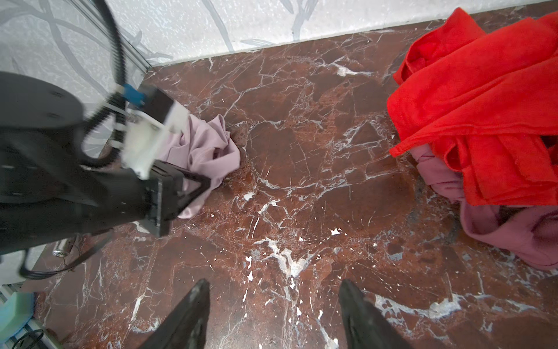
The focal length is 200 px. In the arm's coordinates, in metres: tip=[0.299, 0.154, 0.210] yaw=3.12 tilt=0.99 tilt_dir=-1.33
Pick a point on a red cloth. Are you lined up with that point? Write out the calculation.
Red cloth: at (483, 105)
Going straight down, the gripper lands at: (324, 285)
Gap right in the picture ≈ 0.181 m
Gap up in the picture ≈ 0.144 m
Picture right, in the arm's axes = (cos(yaw), sin(yaw)) = (cos(3.12), sin(3.12)) = (-1.000, 0.022)
Picture up, in the arm's axes = (-sin(yaw), cos(yaw)) = (-0.022, -1.000)
Move = gap right × picture right + gap up × picture up = 0.181 × (-1.000, 0.022) + 0.144 × (-0.022, -1.000) = (-0.184, -0.140) m
Target = tip + move = (0.299, 0.154) + (-0.184, -0.140) = (0.115, 0.014) m
Length of the move = √((-0.184)² + (-0.140)²) = 0.231 m
Lined up (within 0.02 m)? 0.231 ≥ 0.02, so no
